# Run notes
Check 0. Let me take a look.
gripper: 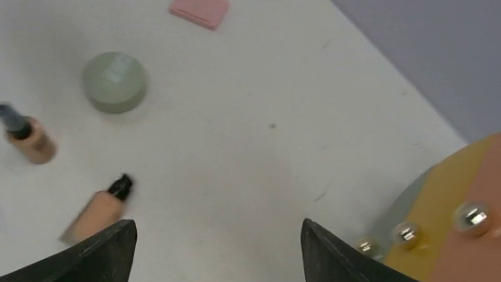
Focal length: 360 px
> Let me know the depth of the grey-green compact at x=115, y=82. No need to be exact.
Close to 0.45 m.
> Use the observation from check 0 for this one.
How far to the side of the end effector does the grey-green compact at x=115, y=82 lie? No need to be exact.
That's 0.14 m to the left.
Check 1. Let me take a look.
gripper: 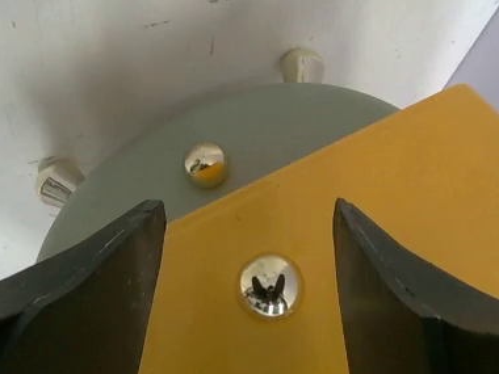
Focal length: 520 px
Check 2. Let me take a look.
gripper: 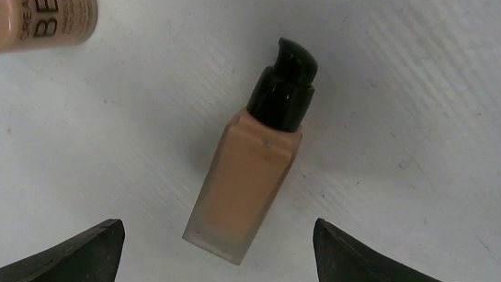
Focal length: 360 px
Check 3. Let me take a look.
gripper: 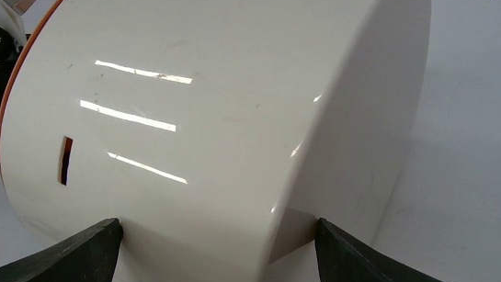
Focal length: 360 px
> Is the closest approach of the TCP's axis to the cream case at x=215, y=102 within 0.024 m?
No.
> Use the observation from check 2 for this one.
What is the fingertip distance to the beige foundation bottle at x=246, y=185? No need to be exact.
approx 0.02 m
